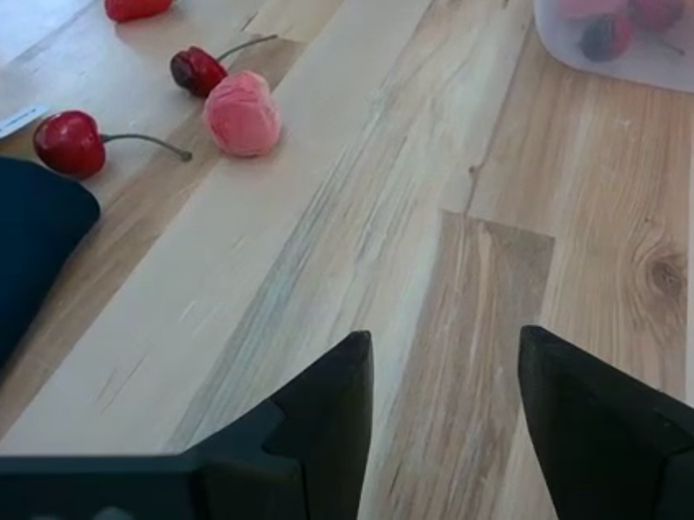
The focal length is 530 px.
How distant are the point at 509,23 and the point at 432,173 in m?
0.117

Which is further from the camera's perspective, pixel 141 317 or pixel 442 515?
pixel 141 317

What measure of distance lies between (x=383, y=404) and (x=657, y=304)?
0.092m

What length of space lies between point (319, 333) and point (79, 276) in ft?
0.277

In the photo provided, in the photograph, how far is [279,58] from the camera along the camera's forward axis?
256 millimetres

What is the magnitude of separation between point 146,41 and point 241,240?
145 mm

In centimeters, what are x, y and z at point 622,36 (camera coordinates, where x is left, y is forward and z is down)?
(-11.5, 21.1, -9.3)

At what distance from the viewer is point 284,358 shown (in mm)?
159

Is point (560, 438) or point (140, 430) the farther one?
point (140, 430)

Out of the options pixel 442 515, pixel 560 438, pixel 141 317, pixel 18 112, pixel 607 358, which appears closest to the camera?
pixel 560 438

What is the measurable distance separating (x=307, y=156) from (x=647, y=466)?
17.4 cm

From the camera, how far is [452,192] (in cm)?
19.5

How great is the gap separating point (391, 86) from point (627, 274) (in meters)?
0.130

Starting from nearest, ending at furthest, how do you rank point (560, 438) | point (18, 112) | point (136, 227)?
point (560, 438)
point (136, 227)
point (18, 112)

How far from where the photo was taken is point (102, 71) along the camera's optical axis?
10.12 inches

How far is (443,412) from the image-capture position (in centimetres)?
14.5

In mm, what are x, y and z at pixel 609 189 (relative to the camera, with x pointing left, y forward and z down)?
(-98, 189, -26)

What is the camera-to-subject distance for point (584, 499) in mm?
75

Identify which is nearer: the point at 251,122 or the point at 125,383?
the point at 125,383

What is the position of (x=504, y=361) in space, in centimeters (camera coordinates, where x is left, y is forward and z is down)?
(-4.6, 15.2, 3.0)

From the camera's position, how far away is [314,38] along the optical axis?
264 millimetres

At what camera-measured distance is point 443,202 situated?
191 millimetres

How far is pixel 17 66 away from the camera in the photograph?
0.264m
